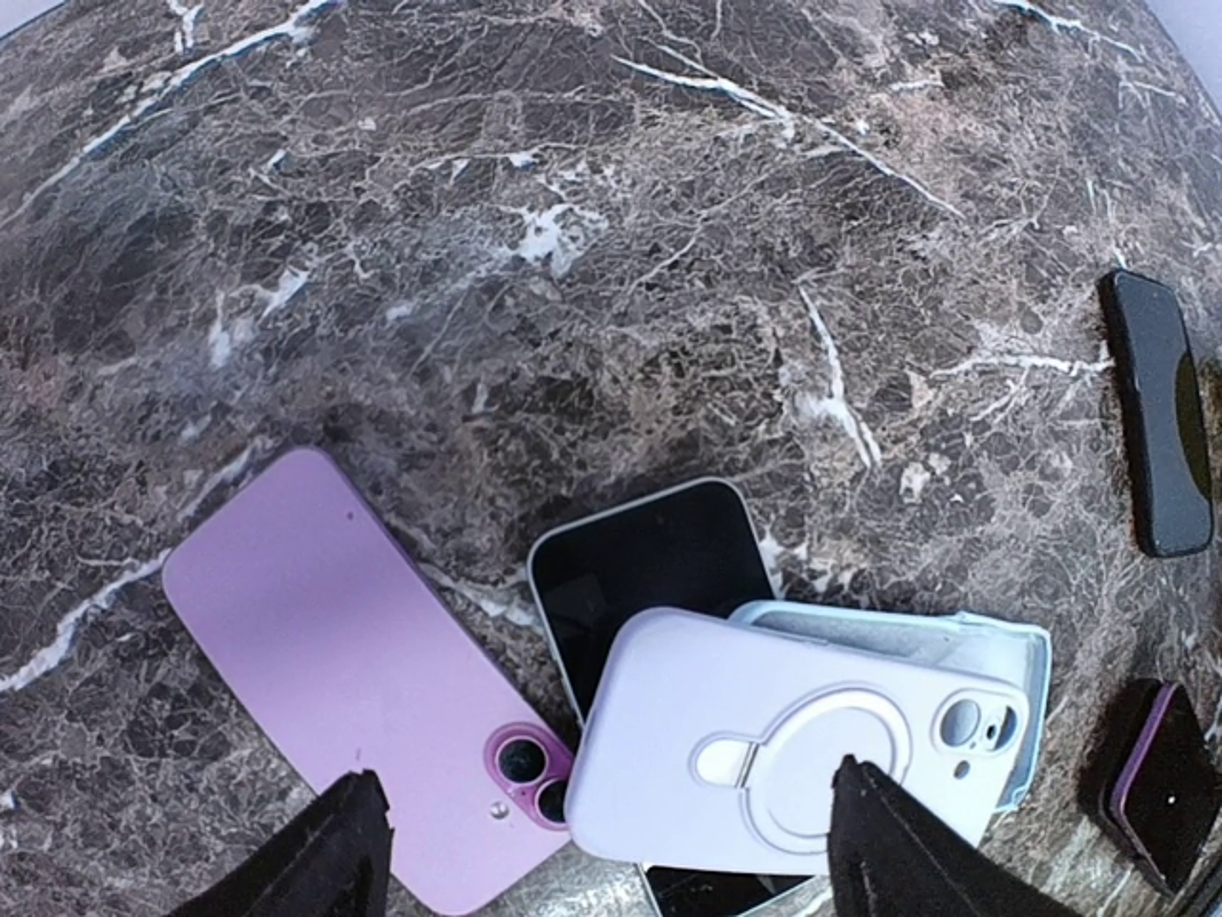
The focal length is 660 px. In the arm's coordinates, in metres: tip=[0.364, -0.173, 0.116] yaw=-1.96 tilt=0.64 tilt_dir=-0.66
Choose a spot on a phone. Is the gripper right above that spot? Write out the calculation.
Phone: pixel (1159, 396)
Spot straight below the gripper: (545, 704)
Error right in the picture ≈ 0.304 m
Error up in the picture ≈ 0.112 m
Picture right, in the arm's axes = (cos(yaw), sin(yaw)) = (cos(-1.96), sin(-1.96)) = (-0.379, -0.925)
Picture up, in the arm's axes = (-sin(yaw), cos(yaw)) = (0.925, -0.379)
Move = error right × picture right + error up × picture up = 0.304 × (-0.379, -0.925) + 0.112 × (0.925, -0.379) = (-0.012, -0.324) m
Goal = tip + move = (0.364, -0.173) + (-0.012, -0.324) = (0.352, -0.497) m
Length of the move = √((-0.012)² + (-0.324)²) = 0.324 m
Lined up (within 0.02 m)? 0.324 ≥ 0.02, so no
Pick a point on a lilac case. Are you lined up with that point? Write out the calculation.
Lilac case: pixel (312, 612)
Spot straight below the gripper: (545, 704)
Error right in the picture ≈ -0.069 m
Error up in the picture ≈ 0.028 m
Picture right, in the arm's axes = (cos(yaw), sin(yaw)) = (cos(-1.96), sin(-1.96)) = (-0.379, -0.925)
Picture up, in the arm's axes = (-sin(yaw), cos(yaw)) = (0.925, -0.379)
Move = error right × picture right + error up × picture up = -0.069 × (-0.379, -0.925) + 0.028 × (0.925, -0.379) = (0.052, 0.053) m
Goal = tip + move = (0.364, -0.173) + (0.052, 0.053) = (0.416, -0.120) m
Length of the move = √(0.052² + 0.053²) = 0.074 m
Lined up (within 0.02 m)? 0.074 ≥ 0.02, so no
